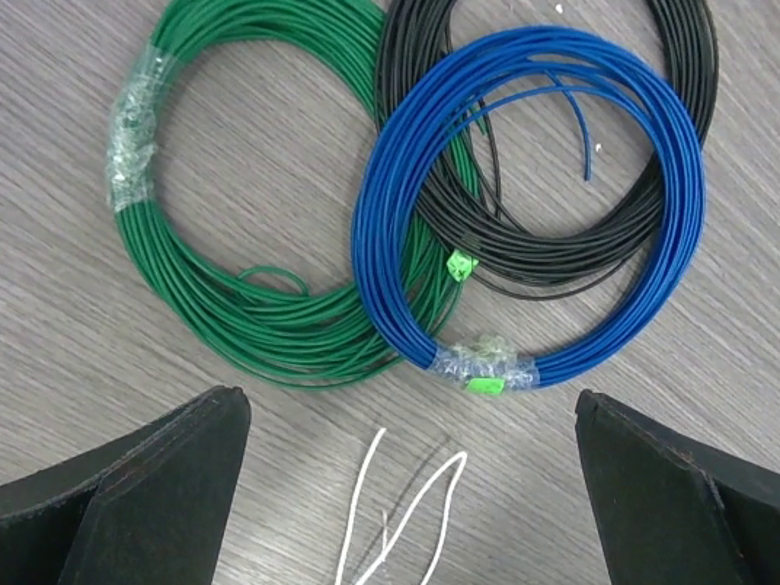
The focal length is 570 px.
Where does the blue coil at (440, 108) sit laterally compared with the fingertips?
right: 1cm
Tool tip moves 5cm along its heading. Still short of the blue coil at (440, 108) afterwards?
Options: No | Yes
Yes
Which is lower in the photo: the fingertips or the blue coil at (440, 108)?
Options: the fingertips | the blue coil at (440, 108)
the fingertips
